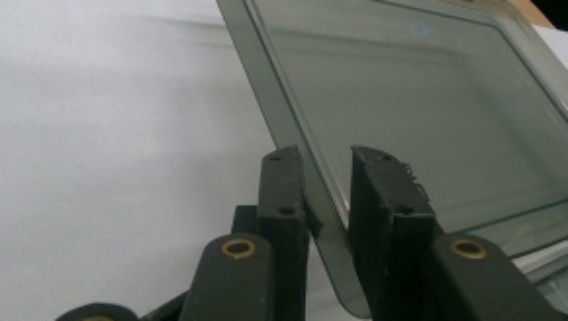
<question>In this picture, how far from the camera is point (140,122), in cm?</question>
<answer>13.3</answer>
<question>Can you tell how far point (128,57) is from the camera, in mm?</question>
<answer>147</answer>
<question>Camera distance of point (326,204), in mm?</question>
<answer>103</answer>
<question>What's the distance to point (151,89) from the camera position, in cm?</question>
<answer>14.3</answer>
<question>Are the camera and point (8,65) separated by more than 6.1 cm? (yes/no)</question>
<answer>Yes</answer>
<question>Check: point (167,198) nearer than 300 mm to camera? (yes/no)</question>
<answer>Yes</answer>
